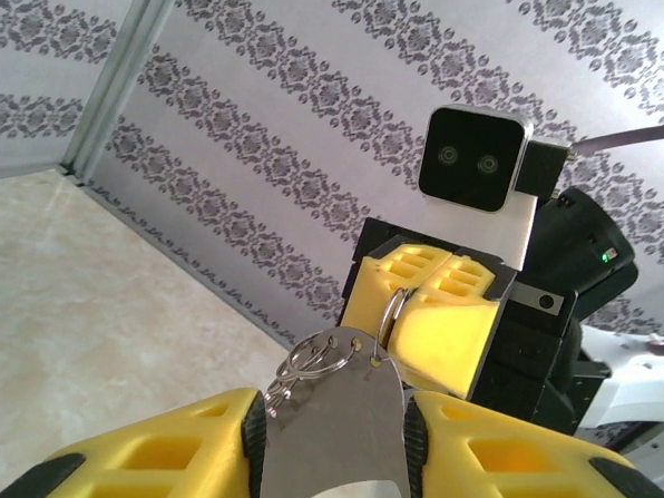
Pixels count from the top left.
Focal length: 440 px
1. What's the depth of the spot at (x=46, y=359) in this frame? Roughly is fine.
Close to 43 cm.
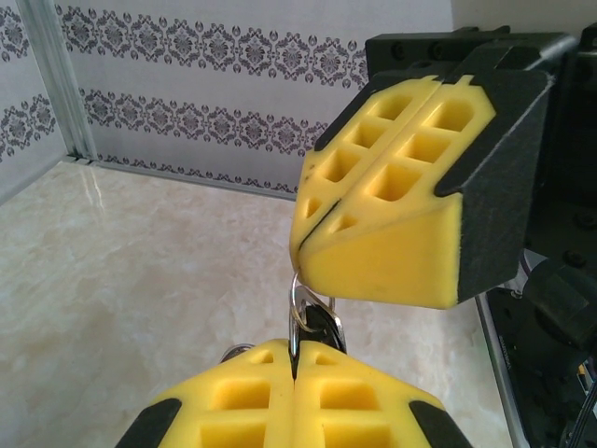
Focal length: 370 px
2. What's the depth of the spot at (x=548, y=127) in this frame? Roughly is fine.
Close to 10 cm.
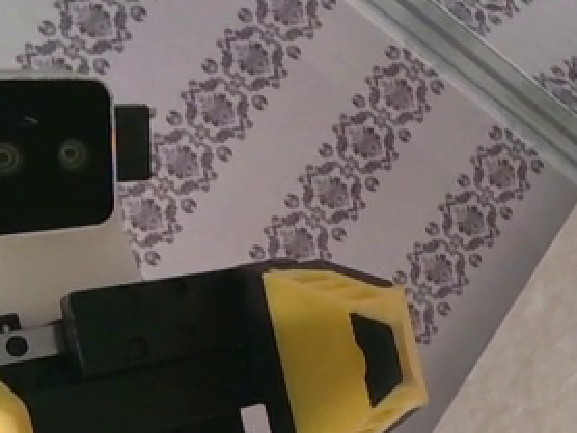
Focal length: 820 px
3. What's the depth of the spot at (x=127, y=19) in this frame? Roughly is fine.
Close to 78 cm.
